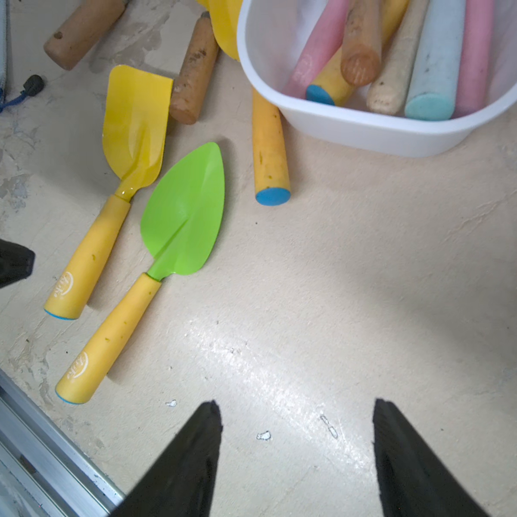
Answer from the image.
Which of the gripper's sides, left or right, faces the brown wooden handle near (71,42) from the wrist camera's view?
left

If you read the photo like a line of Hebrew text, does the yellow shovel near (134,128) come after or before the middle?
after

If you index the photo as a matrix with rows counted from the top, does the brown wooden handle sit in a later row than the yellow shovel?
no

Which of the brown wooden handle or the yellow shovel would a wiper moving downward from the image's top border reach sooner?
the brown wooden handle

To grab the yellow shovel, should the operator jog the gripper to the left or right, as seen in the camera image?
left

